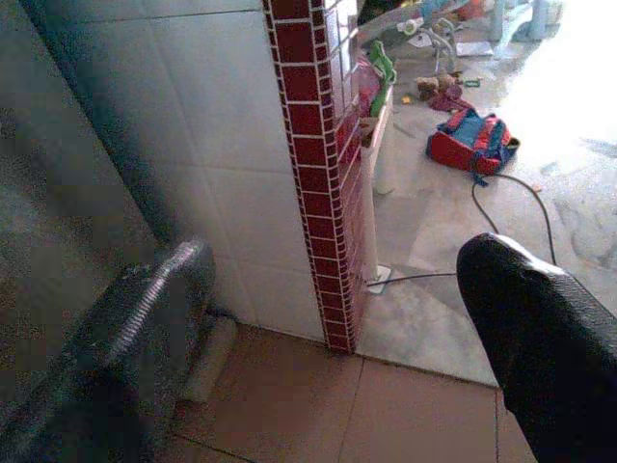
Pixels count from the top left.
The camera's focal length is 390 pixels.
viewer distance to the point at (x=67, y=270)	51.2 centimetres.
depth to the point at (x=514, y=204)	111.7 centimetres.
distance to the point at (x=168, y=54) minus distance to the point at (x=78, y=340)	45.4 centimetres.
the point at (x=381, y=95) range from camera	90.5 centimetres.
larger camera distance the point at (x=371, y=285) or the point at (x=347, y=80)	The point at (x=371, y=285).
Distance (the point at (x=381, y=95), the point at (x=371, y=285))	46.1 centimetres.
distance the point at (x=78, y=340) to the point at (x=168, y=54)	54.0 centimetres.
